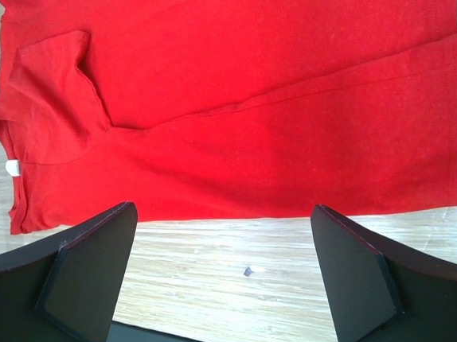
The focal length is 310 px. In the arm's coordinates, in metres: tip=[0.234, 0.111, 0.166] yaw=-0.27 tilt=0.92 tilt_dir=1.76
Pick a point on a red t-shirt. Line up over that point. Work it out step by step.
Red t-shirt: pixel (197, 99)
Where the gripper would land: (308, 179)
Error right in the image ~ -0.118 m
Error up in the image ~ 0.078 m
Image right, in the arm's axes = (cos(yaw), sin(yaw)) = (cos(-0.27), sin(-0.27)) = (0.964, -0.267)
Image up, in the arm's axes = (-sin(yaw), cos(yaw)) = (0.267, 0.964)
Move = error right * image right + error up * image up = -0.118 * (0.964, -0.267) + 0.078 * (0.267, 0.964) = (-0.093, 0.107) m
New position = tip + move = (0.234, 0.111) + (-0.093, 0.107) = (0.141, 0.218) m
Length of the move = sqrt((-0.093)**2 + 0.107**2) = 0.142 m
Lined up already (within 0.02 m)? 0.142 >= 0.02, so no
